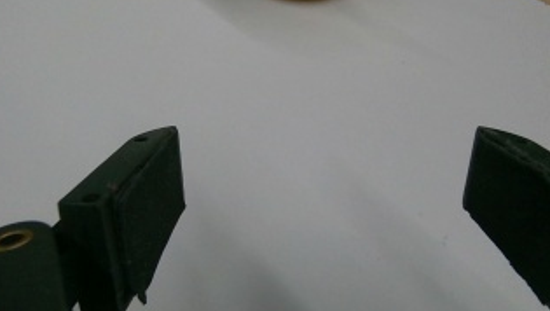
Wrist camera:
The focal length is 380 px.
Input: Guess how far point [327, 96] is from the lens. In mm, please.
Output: 210 mm.
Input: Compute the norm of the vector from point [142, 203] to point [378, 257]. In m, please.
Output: 0.105 m.
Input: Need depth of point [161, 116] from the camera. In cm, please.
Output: 18.4 cm.
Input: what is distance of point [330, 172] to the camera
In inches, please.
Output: 6.9 in.
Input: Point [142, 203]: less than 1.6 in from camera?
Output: No.
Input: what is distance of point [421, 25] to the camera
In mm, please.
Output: 281 mm.
